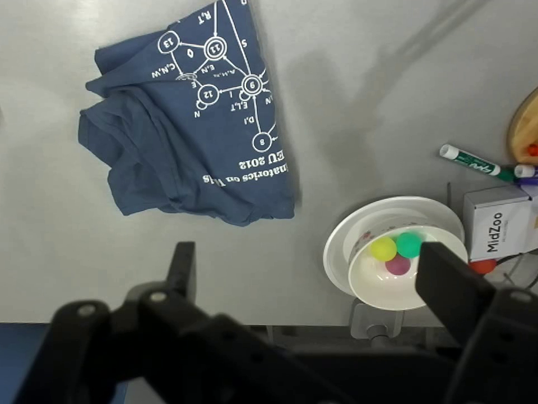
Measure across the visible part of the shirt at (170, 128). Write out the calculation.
Actual size ≈ 27.9 cm
Endpoints: (87, 149), (275, 104)
Apparent size = √((275 − 87)² + (149 − 104)²) = 193 px
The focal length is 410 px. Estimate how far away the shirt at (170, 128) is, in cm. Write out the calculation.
Depth = focal length × actual size ÷ apparent size = 410 × 27.9 ÷ 193 = 59.3 cm
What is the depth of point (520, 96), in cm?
55.6
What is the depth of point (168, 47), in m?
0.50
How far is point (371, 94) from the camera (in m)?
0.56
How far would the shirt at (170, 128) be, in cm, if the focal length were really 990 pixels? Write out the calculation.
Depth = focal length × actual size ÷ apparent size = 990 × 27.9 ÷ 193 = 143.1 cm
